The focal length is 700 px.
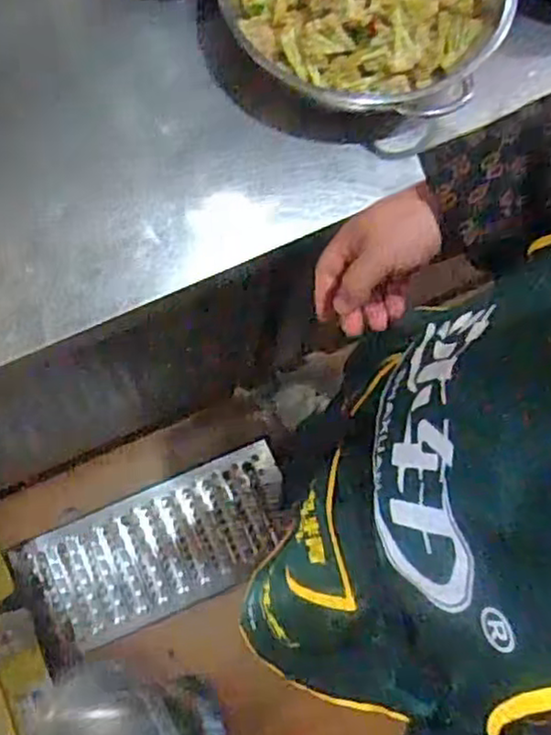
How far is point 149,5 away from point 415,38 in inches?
12.00

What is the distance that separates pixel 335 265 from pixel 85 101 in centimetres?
46.6

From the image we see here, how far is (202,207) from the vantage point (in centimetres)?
75.2

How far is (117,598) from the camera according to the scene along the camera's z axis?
1403mm

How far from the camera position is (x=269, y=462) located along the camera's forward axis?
151.3cm

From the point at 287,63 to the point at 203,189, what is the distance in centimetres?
15.3

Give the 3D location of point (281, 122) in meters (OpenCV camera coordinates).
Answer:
(-0.001, -0.262, 0.767)

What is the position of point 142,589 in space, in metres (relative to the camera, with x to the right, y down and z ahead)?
(-0.286, 0.460, 1.413)

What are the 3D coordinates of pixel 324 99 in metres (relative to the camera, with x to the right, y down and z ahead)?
(0.041, -0.266, 0.717)

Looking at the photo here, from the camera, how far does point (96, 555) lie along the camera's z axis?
142.3cm

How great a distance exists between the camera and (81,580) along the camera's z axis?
1.40m

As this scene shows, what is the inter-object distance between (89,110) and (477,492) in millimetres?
726

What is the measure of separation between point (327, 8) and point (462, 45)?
0.519ft

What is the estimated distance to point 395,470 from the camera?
1.275 feet

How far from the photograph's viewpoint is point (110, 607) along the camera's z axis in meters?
1.39

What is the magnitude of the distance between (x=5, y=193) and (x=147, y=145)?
22.4 cm

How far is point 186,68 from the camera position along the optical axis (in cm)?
84.1

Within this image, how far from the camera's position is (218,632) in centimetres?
138.0
